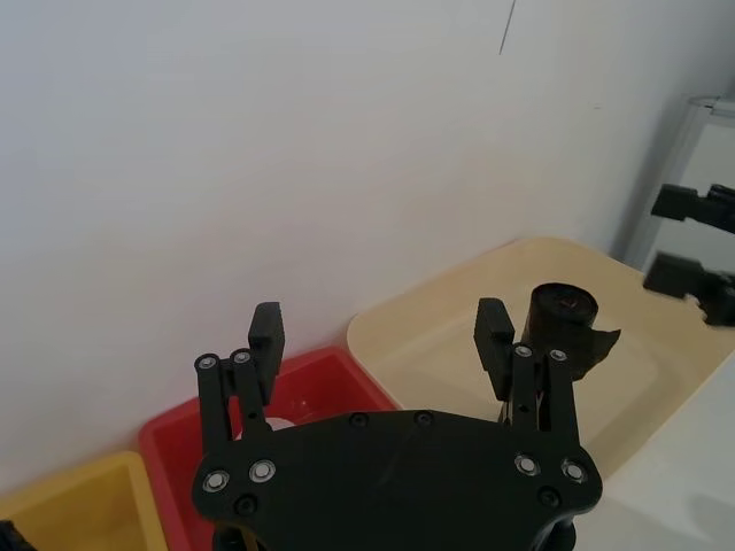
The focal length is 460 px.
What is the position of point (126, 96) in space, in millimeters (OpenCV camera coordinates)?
(-134, -102, 250)

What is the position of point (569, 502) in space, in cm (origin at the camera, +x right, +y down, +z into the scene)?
(4.1, 4.5, 9.2)

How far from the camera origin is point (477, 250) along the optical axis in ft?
1.759

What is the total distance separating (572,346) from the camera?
1.060 feet

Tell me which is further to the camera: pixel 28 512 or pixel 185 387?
pixel 185 387

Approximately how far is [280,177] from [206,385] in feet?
0.724

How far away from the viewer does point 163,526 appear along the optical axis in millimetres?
288

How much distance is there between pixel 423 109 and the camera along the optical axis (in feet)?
1.255

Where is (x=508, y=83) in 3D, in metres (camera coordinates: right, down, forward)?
(0.134, -0.190, 0.432)

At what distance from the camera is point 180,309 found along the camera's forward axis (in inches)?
13.07

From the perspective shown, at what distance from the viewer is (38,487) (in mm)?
308

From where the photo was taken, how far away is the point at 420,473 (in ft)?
0.323

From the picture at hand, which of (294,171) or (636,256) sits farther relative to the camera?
(636,256)

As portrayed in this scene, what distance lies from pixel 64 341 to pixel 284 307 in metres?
0.161

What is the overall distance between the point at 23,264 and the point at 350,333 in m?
0.259

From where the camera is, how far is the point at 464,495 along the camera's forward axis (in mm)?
94

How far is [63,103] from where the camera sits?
0.235 meters

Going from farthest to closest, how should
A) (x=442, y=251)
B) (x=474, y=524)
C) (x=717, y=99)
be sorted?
(x=717, y=99) → (x=442, y=251) → (x=474, y=524)

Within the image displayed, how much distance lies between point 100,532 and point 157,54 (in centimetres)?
33.5

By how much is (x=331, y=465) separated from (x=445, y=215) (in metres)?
0.392

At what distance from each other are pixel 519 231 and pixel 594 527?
0.339 metres

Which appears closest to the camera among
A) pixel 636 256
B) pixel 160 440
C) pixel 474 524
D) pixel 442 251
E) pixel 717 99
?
pixel 474 524

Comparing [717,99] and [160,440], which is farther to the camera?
[717,99]
